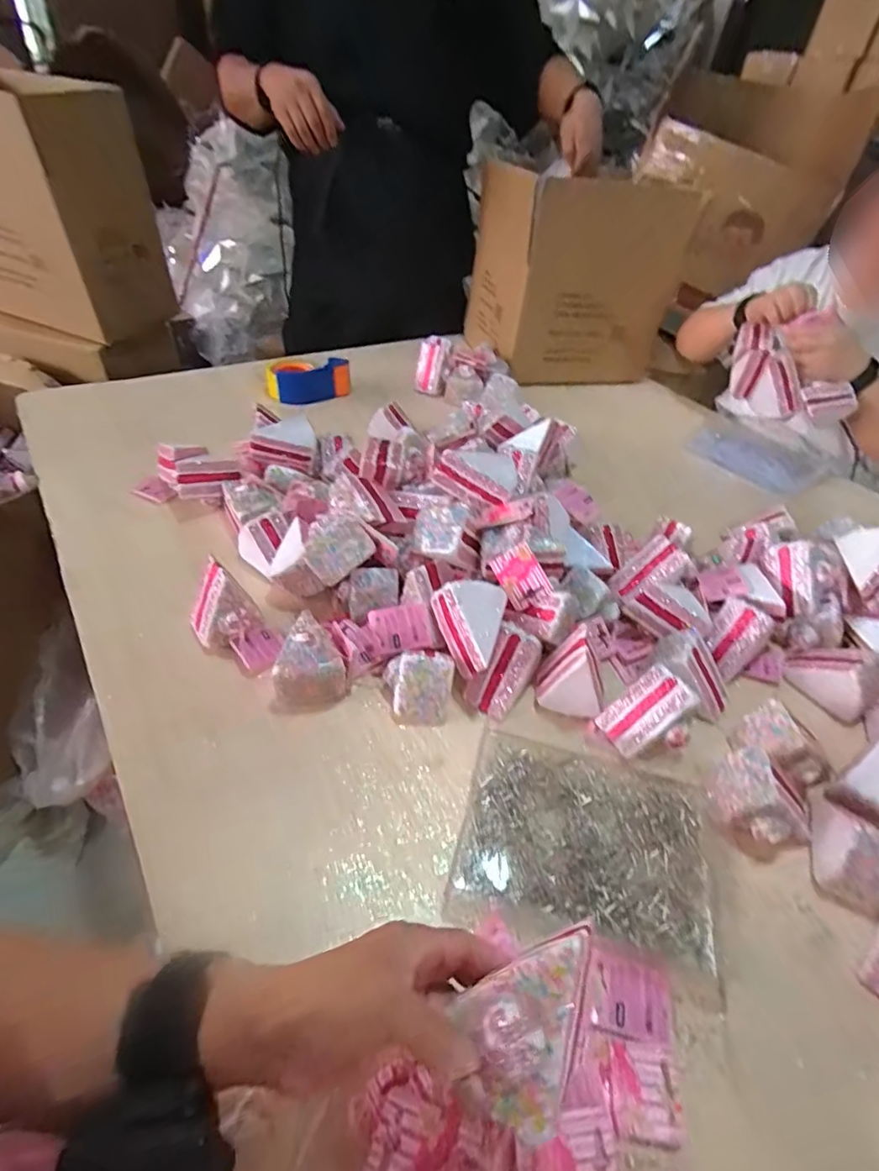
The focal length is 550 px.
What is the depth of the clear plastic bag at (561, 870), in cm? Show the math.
Endpoints: (487, 732), (719, 1008)
Physical size ~ 30.8 cm
Size in pixels = sqrt((719 - 487)**2 + (1008 - 732)**2) = 361 px
Distance from the camera = focal length * physical size / size in pixels = 550 * 30.8 / 361 = 46.9 cm
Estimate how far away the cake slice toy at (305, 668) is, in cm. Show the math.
Endpoints: (307, 611), (307, 711)
Physical size ~ 9.9 cm
Size in pixels = 711 - 611 = 100 px
Distance from the camera = focal length * physical size / size in pixels = 550 * 9.9 / 100 = 54.5 cm
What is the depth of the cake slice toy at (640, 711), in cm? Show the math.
Endpoints: (610, 745), (683, 680)
Physical size ~ 9.4 cm
Size in pixels = sqrt((683 - 610)**2 + (745 - 680)**2) = 98 px
Distance from the camera = focal length * physical size / size in pixels = 550 * 9.4 / 98 = 52.8 cm
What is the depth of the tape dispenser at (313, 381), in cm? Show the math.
Endpoints: (265, 384), (350, 380)
Physical size ~ 15.5 cm
Size in pixels = sqrt((350 - 265)**2 + (384 - 380)**2) = 85 px
Distance from the camera = focal length * physical size / size in pixels = 550 * 15.5 / 85 = 100.3 cm
